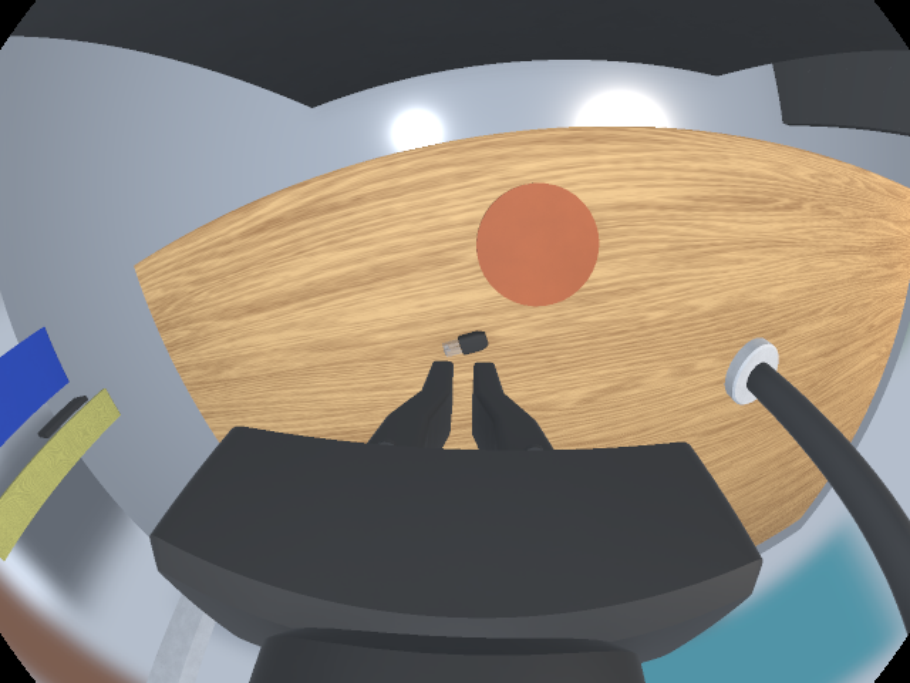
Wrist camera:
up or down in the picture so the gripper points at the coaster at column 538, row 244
Camera frame says up.
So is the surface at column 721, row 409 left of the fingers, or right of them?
My answer: right.
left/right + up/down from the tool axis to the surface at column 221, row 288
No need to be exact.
About 25 cm to the left and 1 cm up.
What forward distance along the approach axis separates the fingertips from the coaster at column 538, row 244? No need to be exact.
It's 16 cm.
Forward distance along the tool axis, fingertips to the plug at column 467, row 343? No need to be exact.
It's 15 cm.
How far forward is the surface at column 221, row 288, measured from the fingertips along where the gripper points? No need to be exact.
Approximately 15 cm.
